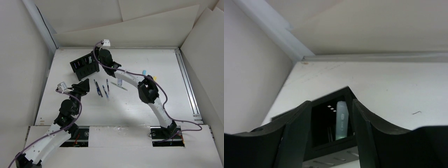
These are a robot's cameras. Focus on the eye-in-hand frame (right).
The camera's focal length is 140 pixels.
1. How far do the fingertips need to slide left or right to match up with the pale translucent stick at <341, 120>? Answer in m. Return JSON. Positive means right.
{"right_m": 0.015}
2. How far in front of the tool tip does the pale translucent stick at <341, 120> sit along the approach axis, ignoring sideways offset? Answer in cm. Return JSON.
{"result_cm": 3.3}
